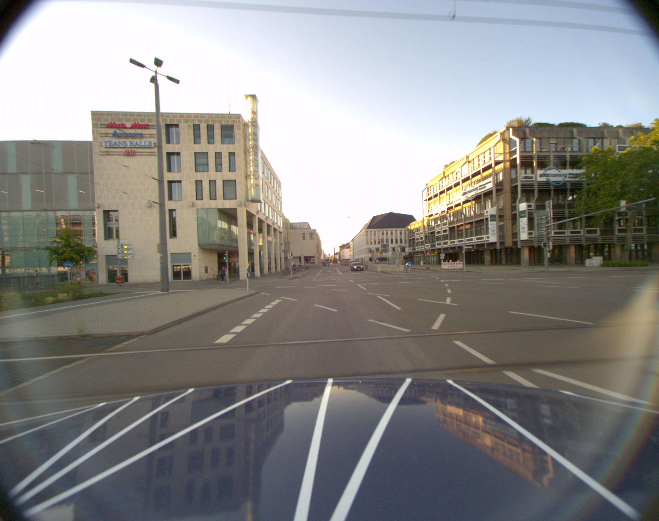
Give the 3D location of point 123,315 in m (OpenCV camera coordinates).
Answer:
(-6.67, 1.67, 7.46)

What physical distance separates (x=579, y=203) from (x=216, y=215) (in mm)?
45038

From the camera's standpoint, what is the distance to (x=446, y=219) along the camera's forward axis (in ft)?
171

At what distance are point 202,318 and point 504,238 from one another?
136 feet

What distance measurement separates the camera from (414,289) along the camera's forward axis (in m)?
12.9

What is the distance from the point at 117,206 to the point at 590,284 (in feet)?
144

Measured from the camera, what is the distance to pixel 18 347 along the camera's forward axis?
494 cm

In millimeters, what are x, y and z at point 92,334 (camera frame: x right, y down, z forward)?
(-5660, 1701, 5490)

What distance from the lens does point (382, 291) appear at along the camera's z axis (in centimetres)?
1251

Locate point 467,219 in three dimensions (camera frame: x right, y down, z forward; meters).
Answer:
(25.45, -8.19, 43.18)

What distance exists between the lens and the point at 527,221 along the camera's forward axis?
105 ft

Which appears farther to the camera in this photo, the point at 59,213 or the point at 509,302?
the point at 59,213

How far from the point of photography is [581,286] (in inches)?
462

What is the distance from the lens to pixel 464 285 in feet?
45.1

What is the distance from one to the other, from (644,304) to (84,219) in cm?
4544

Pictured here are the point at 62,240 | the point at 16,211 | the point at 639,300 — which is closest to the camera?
the point at 639,300

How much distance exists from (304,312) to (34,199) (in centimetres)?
4086

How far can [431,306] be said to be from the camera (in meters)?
8.16

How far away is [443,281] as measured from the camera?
16289mm

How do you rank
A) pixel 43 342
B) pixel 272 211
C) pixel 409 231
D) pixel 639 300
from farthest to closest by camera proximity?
pixel 409 231, pixel 272 211, pixel 639 300, pixel 43 342

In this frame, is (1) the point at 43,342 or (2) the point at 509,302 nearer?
(1) the point at 43,342

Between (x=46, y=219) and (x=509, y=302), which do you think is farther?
(x=46, y=219)

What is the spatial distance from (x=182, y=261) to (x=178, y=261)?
52cm
